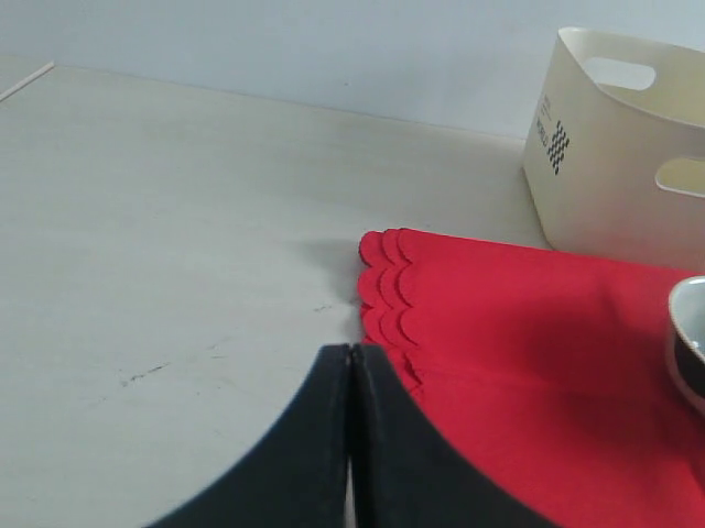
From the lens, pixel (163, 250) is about 402 mm away.
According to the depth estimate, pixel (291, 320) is 361 mm from the camera.
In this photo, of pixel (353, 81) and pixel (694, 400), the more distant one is pixel (353, 81).
